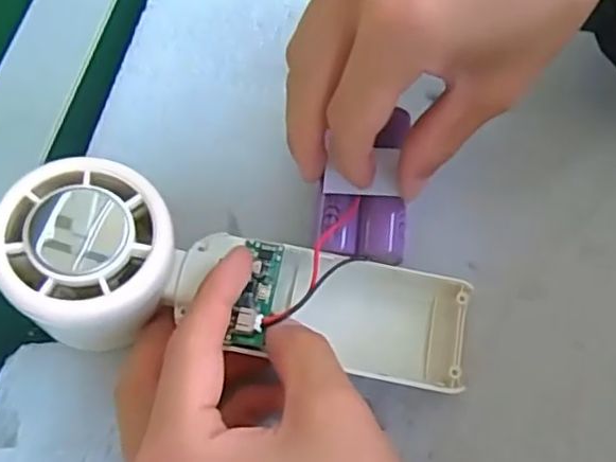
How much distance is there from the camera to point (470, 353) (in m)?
0.244

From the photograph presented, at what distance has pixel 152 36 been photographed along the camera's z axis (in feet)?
0.991

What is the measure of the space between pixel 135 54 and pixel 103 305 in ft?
0.469

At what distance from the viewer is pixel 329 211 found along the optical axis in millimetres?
247

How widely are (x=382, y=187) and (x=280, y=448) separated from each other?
110 mm

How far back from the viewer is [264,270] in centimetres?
23.5

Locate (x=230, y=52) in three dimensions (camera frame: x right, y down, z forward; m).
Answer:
(-0.036, -0.083, 0.299)

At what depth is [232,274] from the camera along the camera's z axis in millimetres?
214

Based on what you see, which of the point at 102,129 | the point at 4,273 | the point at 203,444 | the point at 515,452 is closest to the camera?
the point at 203,444

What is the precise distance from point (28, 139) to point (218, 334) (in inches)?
6.33

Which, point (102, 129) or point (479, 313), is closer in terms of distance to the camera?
point (479, 313)

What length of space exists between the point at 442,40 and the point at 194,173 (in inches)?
5.40

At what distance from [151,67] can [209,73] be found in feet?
0.088

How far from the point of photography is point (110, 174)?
220 millimetres

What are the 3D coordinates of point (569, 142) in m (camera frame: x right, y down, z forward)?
(0.112, -0.038, 0.268)

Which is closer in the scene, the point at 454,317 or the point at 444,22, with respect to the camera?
the point at 444,22

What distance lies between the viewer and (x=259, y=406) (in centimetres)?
23.0

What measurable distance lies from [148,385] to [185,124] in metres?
0.123

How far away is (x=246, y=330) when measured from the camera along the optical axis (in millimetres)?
223

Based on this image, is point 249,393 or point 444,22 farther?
point 249,393

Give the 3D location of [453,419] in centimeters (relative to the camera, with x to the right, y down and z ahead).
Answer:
(5.4, 7.0, 23.7)

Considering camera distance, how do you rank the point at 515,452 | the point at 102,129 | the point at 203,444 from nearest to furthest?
the point at 203,444, the point at 515,452, the point at 102,129

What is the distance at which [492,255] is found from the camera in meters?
0.255
